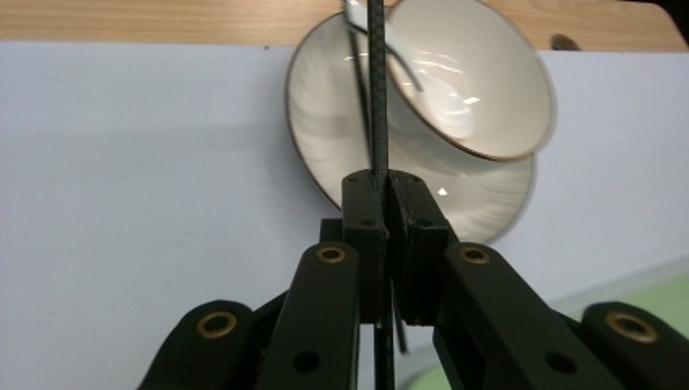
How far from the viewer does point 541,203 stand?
0.942ft

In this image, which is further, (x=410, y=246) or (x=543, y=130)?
(x=543, y=130)

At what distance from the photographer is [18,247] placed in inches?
6.61

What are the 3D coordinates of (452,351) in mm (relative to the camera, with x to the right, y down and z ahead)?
(22, 32, 72)

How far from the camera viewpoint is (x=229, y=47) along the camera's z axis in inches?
9.57

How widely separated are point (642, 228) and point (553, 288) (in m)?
0.134

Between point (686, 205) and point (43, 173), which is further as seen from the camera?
point (686, 205)

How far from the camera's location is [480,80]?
0.788 ft

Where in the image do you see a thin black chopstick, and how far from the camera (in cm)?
[377, 98], 11.5 cm

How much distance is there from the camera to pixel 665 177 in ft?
1.160

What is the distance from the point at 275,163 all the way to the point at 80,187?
0.105 metres

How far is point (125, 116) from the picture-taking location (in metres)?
0.205

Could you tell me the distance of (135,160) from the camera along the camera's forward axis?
0.199m

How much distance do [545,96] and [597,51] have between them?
10.68 inches

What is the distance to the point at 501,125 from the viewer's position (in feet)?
0.756

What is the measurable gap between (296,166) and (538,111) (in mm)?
155

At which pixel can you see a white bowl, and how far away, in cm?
(478, 90), 24.2 cm

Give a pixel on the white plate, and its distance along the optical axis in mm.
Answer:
(325, 122), 237 mm

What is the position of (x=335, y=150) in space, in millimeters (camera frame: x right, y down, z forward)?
(-6, -30, 233)

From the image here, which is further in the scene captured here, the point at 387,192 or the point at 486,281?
the point at 387,192
